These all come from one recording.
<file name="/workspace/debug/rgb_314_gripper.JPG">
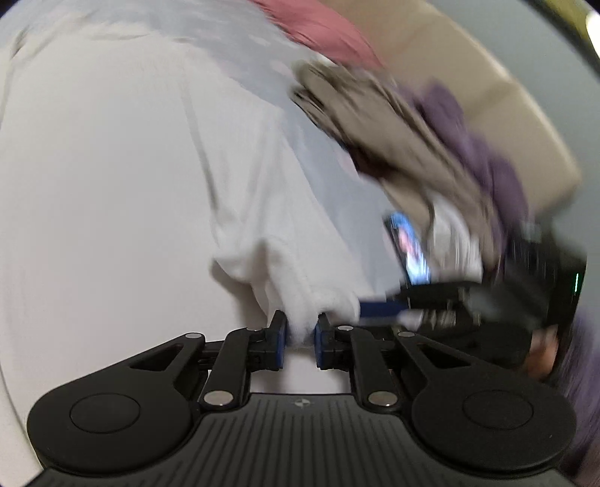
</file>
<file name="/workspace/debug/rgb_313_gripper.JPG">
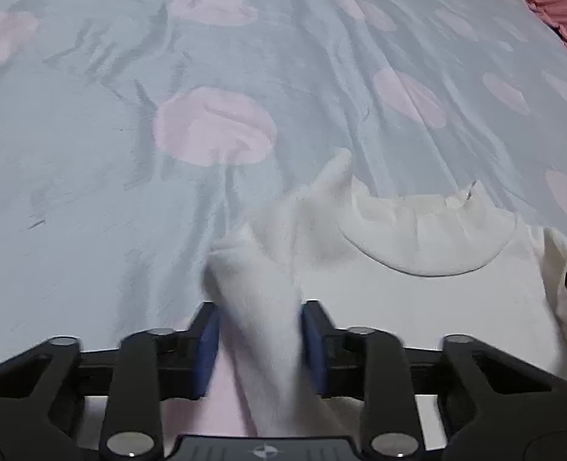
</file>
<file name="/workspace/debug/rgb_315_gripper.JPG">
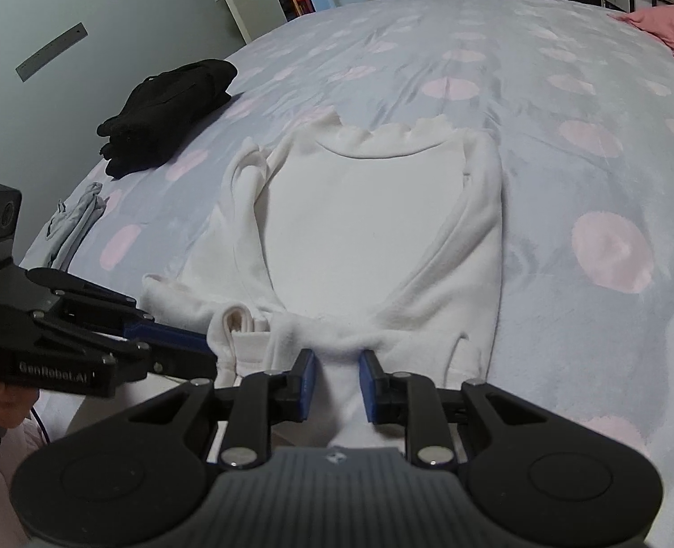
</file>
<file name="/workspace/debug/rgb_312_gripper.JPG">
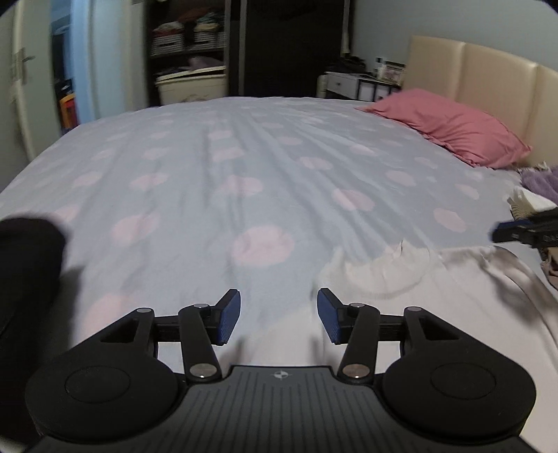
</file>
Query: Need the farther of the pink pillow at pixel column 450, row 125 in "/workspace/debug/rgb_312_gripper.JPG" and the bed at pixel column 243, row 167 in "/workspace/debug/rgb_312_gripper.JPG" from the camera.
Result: the pink pillow
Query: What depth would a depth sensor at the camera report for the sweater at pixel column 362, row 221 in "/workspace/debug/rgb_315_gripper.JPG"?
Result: approx. 247 mm
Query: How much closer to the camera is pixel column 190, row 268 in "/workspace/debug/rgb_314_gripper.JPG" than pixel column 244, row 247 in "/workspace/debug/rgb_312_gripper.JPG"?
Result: 104 mm
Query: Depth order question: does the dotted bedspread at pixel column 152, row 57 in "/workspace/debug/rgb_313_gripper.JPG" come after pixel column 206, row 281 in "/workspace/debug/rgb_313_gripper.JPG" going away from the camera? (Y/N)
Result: Y
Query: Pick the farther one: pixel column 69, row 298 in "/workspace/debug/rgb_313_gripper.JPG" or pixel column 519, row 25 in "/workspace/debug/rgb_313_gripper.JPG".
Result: pixel column 519, row 25 in "/workspace/debug/rgb_313_gripper.JPG"
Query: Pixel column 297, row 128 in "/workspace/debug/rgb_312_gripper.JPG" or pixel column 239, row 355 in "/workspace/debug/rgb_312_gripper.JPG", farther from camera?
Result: pixel column 297, row 128 in "/workspace/debug/rgb_312_gripper.JPG"
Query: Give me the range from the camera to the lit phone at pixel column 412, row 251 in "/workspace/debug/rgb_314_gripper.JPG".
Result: approx. 436 mm
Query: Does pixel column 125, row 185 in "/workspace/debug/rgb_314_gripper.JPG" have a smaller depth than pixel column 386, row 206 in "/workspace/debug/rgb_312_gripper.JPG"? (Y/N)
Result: Y
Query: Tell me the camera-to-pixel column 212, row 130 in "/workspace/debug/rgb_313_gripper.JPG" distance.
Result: approx. 248 mm
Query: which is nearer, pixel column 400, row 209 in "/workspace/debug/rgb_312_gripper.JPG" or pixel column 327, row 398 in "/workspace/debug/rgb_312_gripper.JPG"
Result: pixel column 327, row 398 in "/workspace/debug/rgb_312_gripper.JPG"
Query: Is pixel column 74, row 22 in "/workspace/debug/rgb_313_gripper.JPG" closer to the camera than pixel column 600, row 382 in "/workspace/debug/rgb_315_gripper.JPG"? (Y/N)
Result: N
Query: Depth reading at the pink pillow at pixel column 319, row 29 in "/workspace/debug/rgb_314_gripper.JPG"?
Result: approx. 776 mm
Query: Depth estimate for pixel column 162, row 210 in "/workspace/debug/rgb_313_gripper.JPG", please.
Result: approx. 206 mm
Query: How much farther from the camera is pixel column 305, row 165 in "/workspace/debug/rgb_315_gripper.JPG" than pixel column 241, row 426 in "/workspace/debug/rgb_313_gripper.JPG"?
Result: 159 mm
